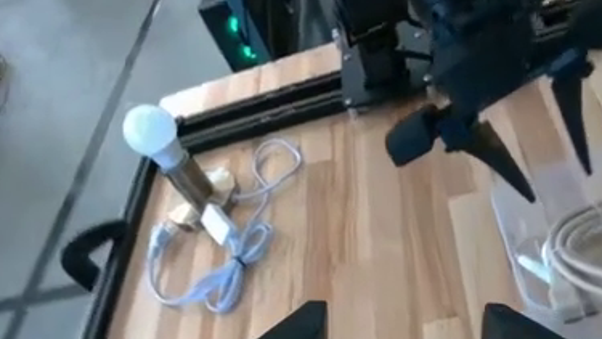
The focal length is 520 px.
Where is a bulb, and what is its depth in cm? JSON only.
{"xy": [148, 129], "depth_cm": 59.0}
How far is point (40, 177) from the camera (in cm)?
275.9
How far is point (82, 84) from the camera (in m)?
3.306
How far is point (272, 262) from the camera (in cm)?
59.3
